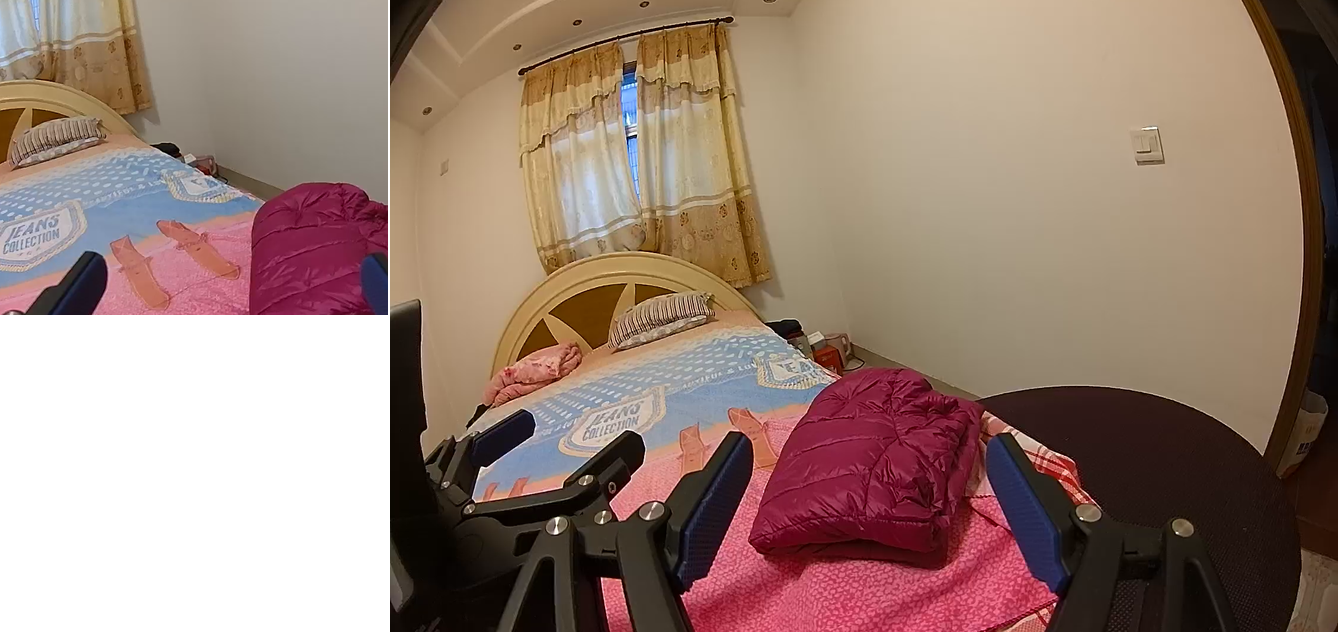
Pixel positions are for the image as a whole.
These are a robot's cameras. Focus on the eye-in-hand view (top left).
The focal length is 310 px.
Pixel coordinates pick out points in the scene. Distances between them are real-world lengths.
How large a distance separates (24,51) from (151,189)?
148.3 cm

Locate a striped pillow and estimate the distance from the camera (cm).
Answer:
[54, 141], 159.3 cm

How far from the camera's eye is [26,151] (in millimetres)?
1533

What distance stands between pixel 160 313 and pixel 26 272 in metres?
0.364

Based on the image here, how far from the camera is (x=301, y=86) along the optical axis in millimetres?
1447

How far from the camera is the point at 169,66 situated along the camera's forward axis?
216.2 centimetres

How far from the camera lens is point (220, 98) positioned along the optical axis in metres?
2.128

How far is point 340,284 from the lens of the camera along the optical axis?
284 millimetres

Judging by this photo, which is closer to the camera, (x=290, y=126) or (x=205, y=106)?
(x=290, y=126)

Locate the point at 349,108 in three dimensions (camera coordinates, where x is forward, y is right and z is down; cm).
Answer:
(122.2, 69.3, -23.0)

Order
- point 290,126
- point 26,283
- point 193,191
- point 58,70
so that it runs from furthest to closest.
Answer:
point 58,70 > point 290,126 > point 193,191 > point 26,283

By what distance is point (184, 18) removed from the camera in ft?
6.983

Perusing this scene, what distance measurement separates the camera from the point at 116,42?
1911 mm

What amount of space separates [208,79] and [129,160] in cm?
118.2

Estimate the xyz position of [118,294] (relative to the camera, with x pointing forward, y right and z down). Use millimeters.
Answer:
(430, -122, 210)

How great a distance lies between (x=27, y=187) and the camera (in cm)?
111.8

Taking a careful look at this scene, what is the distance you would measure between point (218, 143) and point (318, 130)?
3.229 ft

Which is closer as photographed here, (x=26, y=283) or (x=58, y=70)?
(x=26, y=283)
